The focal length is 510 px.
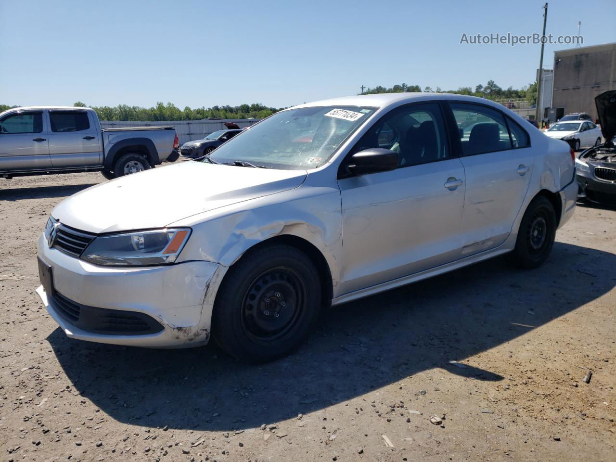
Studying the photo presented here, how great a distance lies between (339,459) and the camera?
242 centimetres

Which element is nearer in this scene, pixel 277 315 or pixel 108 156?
pixel 277 315

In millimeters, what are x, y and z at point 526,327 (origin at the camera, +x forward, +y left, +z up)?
(3922, -1692, -746)

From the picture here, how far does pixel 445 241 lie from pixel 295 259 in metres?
1.50

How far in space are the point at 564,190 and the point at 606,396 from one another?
2862 millimetres

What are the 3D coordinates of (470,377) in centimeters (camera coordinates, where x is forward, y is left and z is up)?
(318, -102, -92)

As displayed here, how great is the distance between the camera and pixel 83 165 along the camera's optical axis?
492 inches

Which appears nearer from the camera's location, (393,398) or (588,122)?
(393,398)

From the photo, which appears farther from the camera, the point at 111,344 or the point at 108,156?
the point at 108,156

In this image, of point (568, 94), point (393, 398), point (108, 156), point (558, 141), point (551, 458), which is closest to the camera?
point (551, 458)

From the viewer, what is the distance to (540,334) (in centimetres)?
378

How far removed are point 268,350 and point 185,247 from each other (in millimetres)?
910

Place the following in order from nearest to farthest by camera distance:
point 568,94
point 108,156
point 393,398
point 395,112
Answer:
point 393,398 → point 395,112 → point 108,156 → point 568,94

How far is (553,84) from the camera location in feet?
180

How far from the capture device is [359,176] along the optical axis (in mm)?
3627

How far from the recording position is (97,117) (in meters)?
12.8

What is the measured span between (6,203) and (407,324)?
937 cm

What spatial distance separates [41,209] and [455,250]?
25.9ft

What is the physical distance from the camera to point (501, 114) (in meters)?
4.89

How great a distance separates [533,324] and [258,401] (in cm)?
233

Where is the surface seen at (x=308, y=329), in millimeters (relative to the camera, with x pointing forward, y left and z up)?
(3480, -2, -679)

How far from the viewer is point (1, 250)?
6.28 m

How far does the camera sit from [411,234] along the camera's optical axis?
389cm
